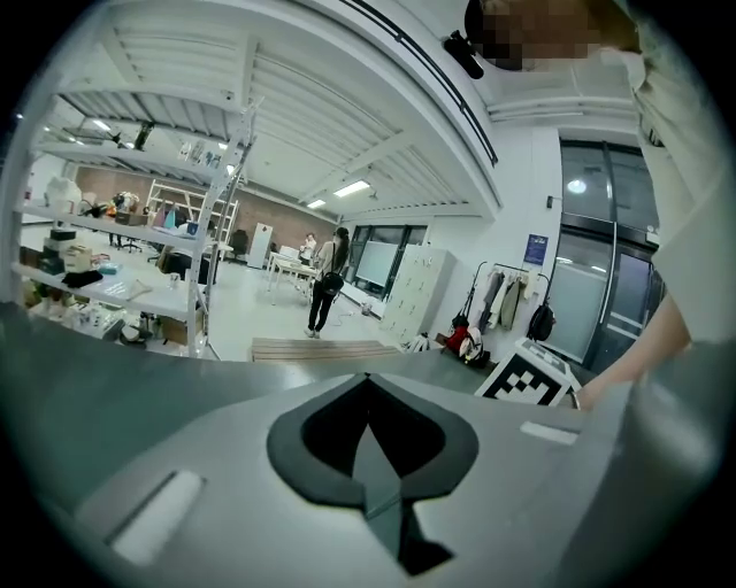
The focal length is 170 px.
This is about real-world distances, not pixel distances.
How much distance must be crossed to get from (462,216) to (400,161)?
5.325 ft

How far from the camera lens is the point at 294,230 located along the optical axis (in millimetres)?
5576

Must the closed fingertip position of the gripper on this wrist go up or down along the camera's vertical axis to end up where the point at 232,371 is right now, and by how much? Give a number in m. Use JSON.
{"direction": "down", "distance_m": 0.451}

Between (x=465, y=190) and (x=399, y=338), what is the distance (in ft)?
8.921

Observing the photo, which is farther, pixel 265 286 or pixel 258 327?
pixel 265 286

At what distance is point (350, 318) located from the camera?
12.312 feet

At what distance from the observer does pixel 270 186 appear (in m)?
4.607

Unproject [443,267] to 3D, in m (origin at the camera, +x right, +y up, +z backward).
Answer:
(1.280, 0.415, -2.818)

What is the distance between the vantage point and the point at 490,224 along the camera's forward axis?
2.603 m

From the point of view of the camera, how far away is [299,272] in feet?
9.982

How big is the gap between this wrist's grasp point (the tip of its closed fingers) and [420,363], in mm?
2006

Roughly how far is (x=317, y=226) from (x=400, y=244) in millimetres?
3166

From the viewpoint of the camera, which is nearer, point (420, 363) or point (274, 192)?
point (420, 363)

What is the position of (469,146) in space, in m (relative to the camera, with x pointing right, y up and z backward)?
(1.214, 1.740, -1.544)

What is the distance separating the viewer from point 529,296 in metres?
1.834

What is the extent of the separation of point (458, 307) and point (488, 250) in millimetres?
1119

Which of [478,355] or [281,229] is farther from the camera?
[281,229]

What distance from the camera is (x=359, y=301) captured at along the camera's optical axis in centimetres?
527.2

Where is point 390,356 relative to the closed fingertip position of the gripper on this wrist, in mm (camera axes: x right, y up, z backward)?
(233, -663, -1712)

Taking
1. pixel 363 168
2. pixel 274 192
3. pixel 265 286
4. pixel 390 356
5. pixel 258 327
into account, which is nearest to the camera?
pixel 390 356

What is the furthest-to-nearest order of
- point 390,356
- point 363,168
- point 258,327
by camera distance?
1. point 363,168
2. point 258,327
3. point 390,356

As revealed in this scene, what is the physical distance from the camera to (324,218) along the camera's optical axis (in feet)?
19.115

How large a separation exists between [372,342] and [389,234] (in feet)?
11.548

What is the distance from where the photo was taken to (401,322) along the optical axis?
3.219 m

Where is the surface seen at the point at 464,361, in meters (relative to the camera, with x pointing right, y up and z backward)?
(1.392, -1.022, -2.246)

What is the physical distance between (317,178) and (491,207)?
377.0 centimetres

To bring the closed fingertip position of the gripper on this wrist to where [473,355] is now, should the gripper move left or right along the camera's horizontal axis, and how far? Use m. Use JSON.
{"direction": "right", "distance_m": 1.461}
